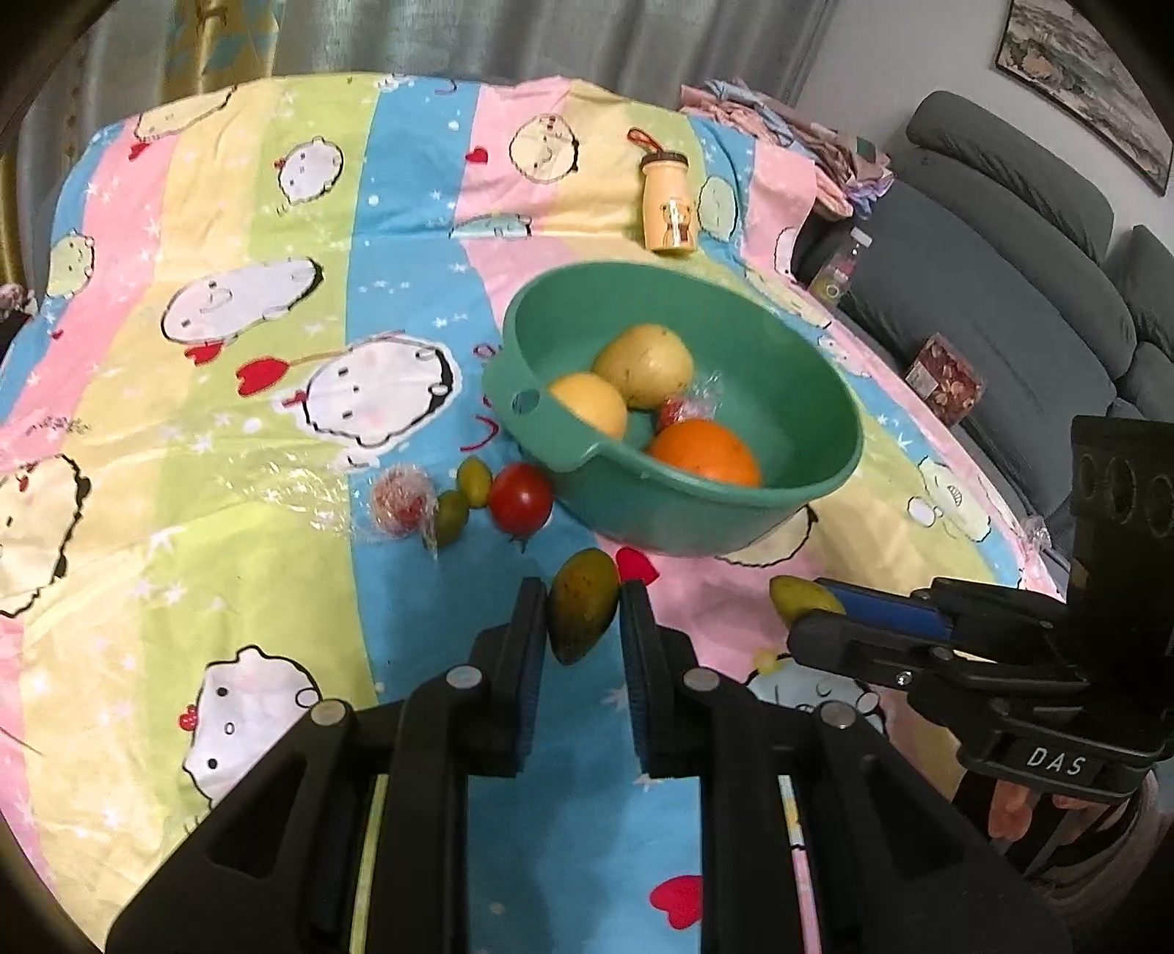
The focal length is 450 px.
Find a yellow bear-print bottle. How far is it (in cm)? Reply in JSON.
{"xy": [670, 230], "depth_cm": 48.7}
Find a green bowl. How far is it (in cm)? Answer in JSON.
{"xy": [784, 398], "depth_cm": 29.4}
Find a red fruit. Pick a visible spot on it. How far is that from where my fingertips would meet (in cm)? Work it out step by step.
Where the fingertips would meet: at (588, 596), depth ≈ 13.1 cm
Red fruit: at (519, 492), depth ≈ 20.3 cm
Ahead = object depth − fingertip depth = 20.3 − 13.1 = 7.2 cm
Right of the fingertips ≈ -3.1 cm
Down from the fingertips ≈ -2.9 cm
Total distance = √(ahead² + right² + down²) = √(7.2² + (-3.1)² + (-2.9)²) = 8.4 cm
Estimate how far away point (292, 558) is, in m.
0.175
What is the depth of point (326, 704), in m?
0.065
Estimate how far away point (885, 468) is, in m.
0.342
